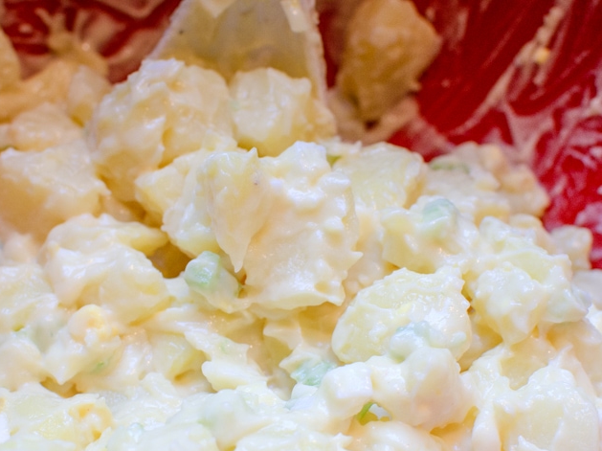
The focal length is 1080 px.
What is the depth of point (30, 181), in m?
0.19
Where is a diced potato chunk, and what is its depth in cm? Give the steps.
Pixel: (157, 120)
Opposite edges: (100, 163), (217, 74)
Span in the image = sqrt((217 - 100)^2 + (163 - 74)^2) = 147 px
Actual span: about 2.7 cm
Distance from the camera = focal length * actual span / span in the image = 1080 * 2.7 / 147 = 19.8 cm
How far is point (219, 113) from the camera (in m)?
0.20
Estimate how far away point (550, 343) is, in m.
0.18
